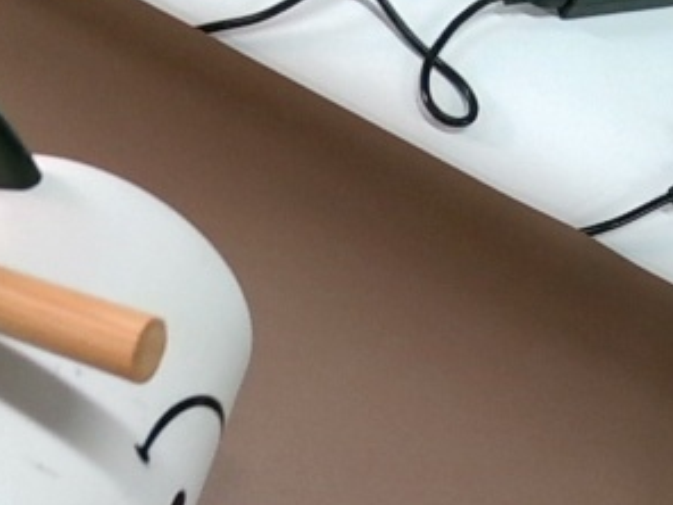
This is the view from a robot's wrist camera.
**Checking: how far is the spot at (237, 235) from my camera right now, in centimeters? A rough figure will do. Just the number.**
49

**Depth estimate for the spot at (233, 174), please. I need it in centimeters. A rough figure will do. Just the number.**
51

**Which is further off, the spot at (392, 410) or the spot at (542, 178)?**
spot at (542, 178)

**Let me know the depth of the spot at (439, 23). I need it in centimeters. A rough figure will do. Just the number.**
59

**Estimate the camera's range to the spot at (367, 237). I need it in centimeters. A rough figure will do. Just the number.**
51

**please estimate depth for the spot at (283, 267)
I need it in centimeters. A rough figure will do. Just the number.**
49

